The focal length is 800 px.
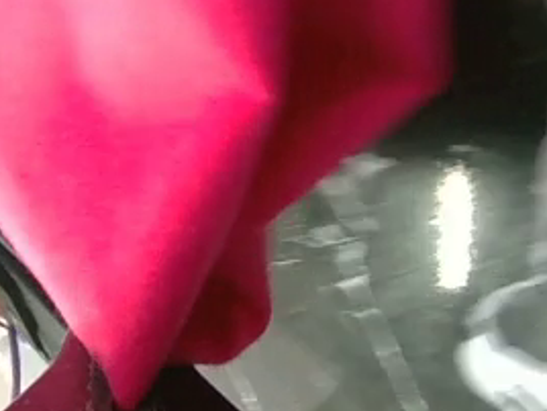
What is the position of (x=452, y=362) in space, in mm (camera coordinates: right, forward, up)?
(29, 139, -26)

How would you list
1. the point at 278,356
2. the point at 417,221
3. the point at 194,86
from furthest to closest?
1. the point at 278,356
2. the point at 417,221
3. the point at 194,86

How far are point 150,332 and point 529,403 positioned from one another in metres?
0.063

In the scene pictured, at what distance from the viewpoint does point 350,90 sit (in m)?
0.098

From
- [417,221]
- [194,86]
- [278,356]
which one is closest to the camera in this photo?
[194,86]

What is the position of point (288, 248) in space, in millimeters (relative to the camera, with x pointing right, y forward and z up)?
(2, 162, -9)

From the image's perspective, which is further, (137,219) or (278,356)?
(278,356)

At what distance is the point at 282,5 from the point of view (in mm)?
90

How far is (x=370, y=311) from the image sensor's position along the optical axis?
0.152 meters

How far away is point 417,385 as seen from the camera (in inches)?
6.07

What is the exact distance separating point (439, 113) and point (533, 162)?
13 millimetres

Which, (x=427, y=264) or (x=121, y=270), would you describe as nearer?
(x=121, y=270)

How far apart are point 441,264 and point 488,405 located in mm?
29

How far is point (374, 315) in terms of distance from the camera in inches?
5.93

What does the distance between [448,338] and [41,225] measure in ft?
0.225

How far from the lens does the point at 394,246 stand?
0.132m

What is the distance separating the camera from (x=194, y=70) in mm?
92

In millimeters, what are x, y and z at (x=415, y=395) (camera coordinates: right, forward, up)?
(26, 157, -36)

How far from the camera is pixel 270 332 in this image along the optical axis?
19.6 cm

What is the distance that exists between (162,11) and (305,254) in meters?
0.076

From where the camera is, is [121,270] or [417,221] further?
[417,221]

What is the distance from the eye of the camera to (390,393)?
0.164 meters
